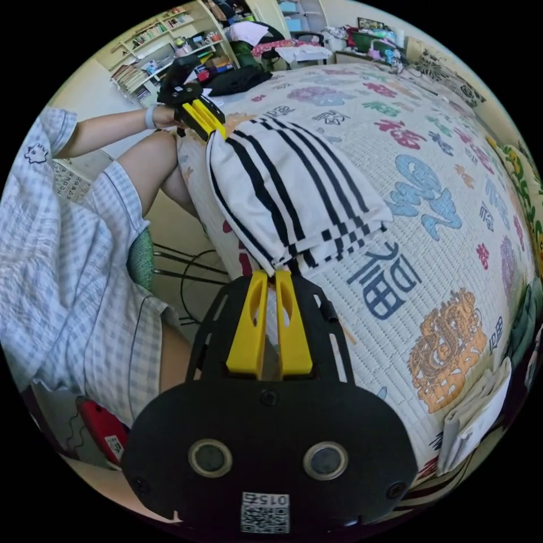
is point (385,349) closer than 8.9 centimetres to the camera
no
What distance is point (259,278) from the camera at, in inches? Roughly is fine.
4 inches
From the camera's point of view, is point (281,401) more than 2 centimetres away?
yes
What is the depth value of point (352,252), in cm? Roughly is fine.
17 centimetres
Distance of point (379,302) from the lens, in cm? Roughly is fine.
15 centimetres
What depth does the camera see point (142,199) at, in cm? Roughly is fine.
28 centimetres
